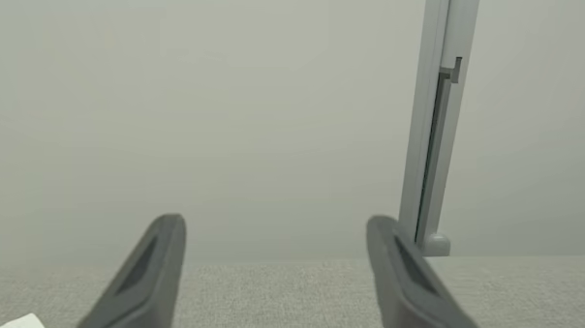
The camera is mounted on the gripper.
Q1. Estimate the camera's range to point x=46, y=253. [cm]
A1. 67.9

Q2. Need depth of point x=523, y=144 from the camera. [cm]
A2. 67.7

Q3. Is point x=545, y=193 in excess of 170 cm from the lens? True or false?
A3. False

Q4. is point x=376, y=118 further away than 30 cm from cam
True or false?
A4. True

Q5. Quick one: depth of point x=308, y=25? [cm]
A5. 60.6

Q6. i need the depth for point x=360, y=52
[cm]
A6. 62.0

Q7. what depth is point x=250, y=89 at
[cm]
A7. 62.6

